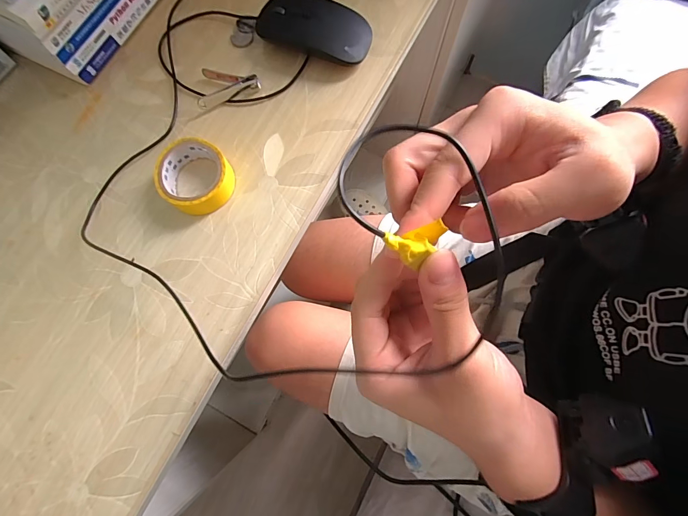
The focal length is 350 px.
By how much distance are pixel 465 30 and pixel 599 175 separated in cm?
112.6

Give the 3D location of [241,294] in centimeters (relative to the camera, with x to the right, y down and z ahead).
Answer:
(-8.5, 3.0, 29.1)

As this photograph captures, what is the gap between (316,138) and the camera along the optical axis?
325 mm

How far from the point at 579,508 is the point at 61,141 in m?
0.483

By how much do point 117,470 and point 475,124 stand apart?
1.085ft

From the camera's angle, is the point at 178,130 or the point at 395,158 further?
the point at 178,130

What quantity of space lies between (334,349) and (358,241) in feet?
0.490

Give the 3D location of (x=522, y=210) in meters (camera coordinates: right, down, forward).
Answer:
(0.076, -0.020, 0.151)

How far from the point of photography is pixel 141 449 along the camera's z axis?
0.264m

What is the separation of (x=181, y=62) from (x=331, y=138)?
0.562 feet

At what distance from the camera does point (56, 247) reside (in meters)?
0.301

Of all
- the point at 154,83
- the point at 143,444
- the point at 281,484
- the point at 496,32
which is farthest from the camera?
the point at 496,32

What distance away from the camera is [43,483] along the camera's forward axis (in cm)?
25.9

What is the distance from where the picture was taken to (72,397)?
10.76 inches

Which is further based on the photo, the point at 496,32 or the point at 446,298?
the point at 496,32

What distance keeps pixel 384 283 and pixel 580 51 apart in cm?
77.7

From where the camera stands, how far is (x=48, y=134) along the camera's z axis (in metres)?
0.329

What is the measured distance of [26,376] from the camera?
0.911ft

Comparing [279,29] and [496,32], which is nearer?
[279,29]

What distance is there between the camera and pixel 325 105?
0.334 meters

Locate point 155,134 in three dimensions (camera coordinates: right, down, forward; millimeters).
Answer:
(-175, -115, 328)

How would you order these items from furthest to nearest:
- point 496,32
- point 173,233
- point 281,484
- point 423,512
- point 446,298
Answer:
1. point 496,32
2. point 281,484
3. point 423,512
4. point 173,233
5. point 446,298

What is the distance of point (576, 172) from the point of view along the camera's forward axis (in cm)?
14.4
